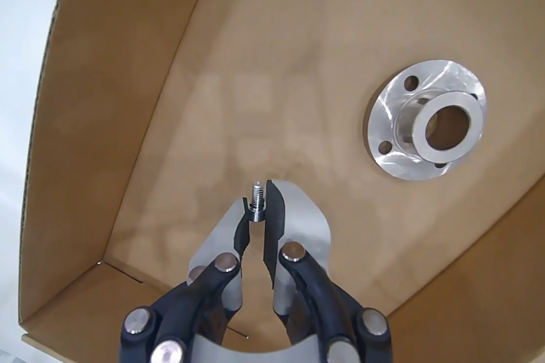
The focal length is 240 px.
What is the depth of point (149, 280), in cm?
17.2
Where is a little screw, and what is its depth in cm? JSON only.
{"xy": [256, 195], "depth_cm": 11.9}
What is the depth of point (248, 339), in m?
0.18
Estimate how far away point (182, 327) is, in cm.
6.4
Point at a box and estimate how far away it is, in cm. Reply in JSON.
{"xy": [121, 135], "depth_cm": 10.8}
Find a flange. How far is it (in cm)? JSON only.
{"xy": [424, 125], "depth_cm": 9.4}
